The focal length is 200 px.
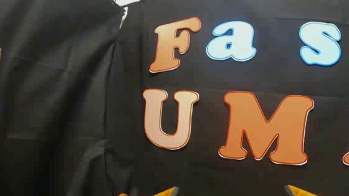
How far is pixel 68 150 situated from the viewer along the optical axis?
3.055 feet

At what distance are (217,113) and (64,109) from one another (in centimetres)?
74.9

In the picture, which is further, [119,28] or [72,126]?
[119,28]

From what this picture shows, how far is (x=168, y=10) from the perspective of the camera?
108.5cm

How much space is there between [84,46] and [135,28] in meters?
0.326

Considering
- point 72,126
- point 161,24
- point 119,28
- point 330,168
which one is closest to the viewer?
point 330,168

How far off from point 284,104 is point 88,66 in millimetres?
991

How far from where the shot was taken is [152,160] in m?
1.003

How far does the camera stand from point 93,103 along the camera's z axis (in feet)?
3.497

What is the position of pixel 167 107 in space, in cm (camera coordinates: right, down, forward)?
(-3.3, 5.0, 98.0)

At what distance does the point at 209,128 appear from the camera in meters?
0.863

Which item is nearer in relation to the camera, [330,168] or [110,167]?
[330,168]

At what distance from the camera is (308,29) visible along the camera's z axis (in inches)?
27.53

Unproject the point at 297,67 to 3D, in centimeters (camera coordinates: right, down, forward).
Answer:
(48.6, -14.6, 70.7)

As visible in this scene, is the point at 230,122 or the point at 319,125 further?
the point at 230,122

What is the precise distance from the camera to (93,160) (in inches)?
40.53

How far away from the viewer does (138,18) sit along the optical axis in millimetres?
1168

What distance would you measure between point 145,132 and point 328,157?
2.828 ft

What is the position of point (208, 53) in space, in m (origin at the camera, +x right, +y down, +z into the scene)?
(0.146, -0.239, 0.918)

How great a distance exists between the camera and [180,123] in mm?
938

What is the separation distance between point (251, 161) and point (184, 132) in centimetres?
33.6

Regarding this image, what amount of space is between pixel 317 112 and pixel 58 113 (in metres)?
1.154

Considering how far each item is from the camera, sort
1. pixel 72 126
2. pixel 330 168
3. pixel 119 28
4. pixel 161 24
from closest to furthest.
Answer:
pixel 330 168 < pixel 72 126 < pixel 161 24 < pixel 119 28
